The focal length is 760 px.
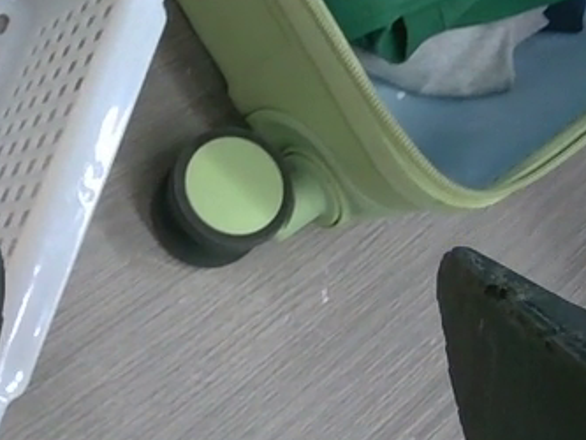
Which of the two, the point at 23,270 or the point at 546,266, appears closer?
the point at 23,270

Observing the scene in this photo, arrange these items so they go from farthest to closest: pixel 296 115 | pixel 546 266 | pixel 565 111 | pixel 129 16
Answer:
pixel 546 266
pixel 565 111
pixel 296 115
pixel 129 16

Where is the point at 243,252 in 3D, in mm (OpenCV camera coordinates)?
(-24, 15, 358)

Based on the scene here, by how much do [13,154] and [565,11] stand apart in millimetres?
347

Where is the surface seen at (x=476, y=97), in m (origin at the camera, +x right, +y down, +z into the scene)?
(0.103, -0.070, 0.440)

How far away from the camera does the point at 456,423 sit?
1.418 feet

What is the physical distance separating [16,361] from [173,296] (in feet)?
0.459

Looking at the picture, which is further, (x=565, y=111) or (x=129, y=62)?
(x=565, y=111)

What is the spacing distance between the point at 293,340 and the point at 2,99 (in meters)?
0.184

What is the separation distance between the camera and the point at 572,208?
1.631 ft

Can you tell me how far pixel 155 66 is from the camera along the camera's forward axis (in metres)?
0.374

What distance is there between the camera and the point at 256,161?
1.111 feet

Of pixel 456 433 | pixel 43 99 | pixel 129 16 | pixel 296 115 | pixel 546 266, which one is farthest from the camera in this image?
pixel 546 266

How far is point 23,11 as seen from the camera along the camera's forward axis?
0.338 meters

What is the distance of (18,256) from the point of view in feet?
0.775

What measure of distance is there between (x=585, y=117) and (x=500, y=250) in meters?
0.136

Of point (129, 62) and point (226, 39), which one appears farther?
point (226, 39)

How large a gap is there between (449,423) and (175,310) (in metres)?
0.169

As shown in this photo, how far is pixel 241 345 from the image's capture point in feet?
1.239

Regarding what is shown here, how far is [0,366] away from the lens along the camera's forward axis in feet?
0.730

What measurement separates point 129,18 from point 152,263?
0.137 m

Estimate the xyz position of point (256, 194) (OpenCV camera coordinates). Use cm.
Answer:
(-1.7, -1.2, 33.4)

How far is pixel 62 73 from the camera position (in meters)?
0.279
